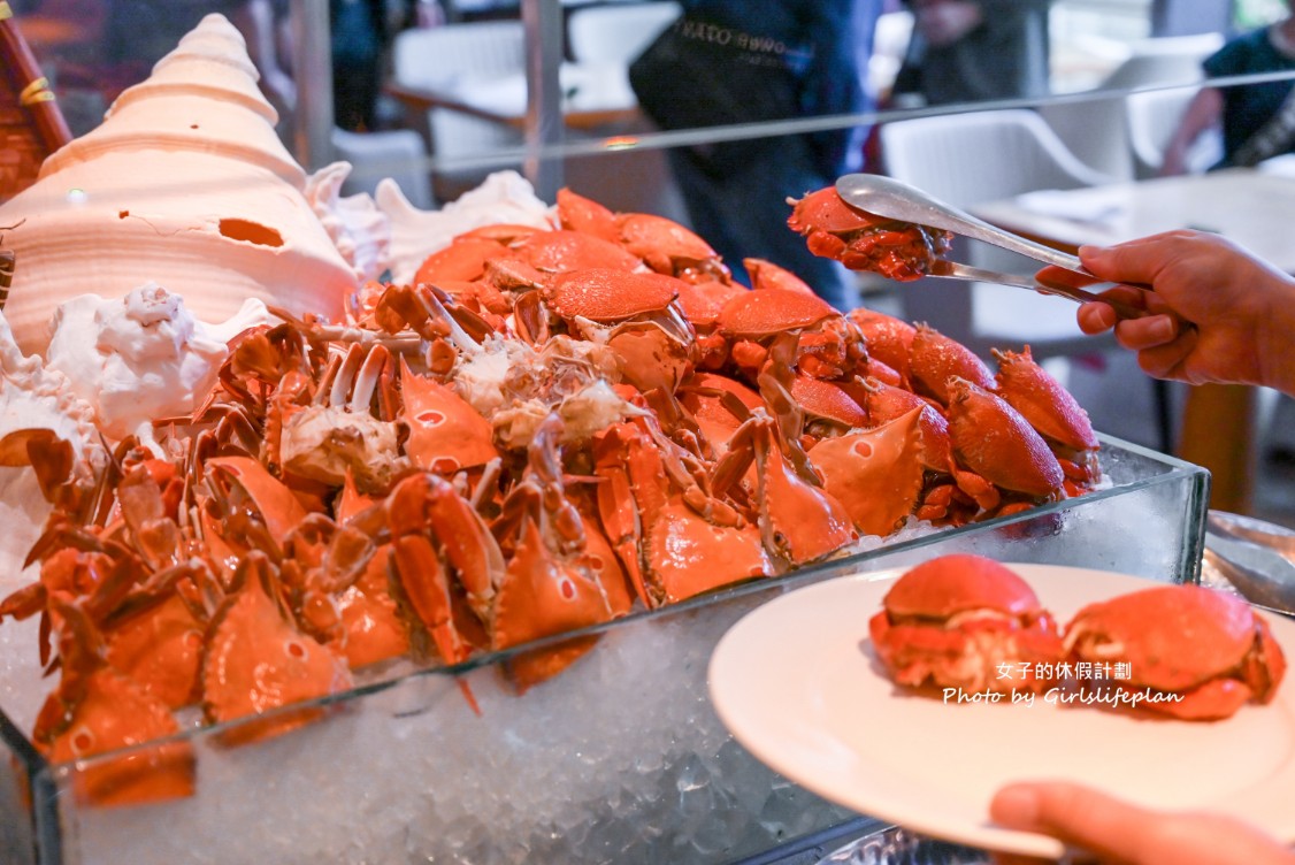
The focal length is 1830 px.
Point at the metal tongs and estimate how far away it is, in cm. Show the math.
Location: (977, 229)
Opposite edges: (836, 181), (1144, 315)
Size in the image = sqrt((1144 - 836)**2 + (315 - 181)**2) = 336 px
Actual size ~ 19.8 cm
Distance from the camera = focal length * actual size / size in the image = 1830 * 19.8 / 336 = 107.8 cm
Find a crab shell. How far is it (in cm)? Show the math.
Location: (1182, 648)
Opposite edges: (1071, 621), (1284, 671)
Size in the image = sqrt((1284 - 1071)**2 + (671 - 621)**2) = 219 px
Actual size ~ 9.4 cm
Distance from the camera = focal length * actual size / size in the image = 1830 * 9.4 / 219 = 78.5 cm
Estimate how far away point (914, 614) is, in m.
0.802
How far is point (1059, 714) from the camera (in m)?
0.791
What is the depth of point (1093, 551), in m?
1.004
